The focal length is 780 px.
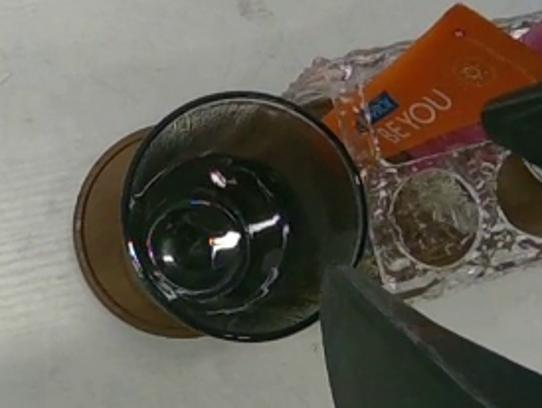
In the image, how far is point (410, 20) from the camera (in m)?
0.438

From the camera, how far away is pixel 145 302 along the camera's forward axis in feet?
1.143

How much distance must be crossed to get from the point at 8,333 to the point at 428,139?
0.207 m

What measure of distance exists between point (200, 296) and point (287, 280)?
0.120 feet

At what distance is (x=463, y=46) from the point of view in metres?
0.252

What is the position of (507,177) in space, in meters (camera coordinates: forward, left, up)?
(0.318, -0.091, 0.011)

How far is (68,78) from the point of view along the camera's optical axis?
380 millimetres

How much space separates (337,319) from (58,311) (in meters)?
0.252

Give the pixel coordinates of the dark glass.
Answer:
(244, 214)

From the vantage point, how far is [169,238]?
0.316 m

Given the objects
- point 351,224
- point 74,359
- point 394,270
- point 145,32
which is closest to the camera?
point 351,224

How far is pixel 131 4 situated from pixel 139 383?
19.0cm

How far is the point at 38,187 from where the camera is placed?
36.8 centimetres

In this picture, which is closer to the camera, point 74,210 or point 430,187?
point 430,187

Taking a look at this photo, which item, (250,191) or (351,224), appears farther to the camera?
(250,191)

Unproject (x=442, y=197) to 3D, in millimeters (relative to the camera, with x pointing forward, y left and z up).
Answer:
(310, -64, 3)

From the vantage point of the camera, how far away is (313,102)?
32.0 centimetres

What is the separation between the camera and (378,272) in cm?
30.0
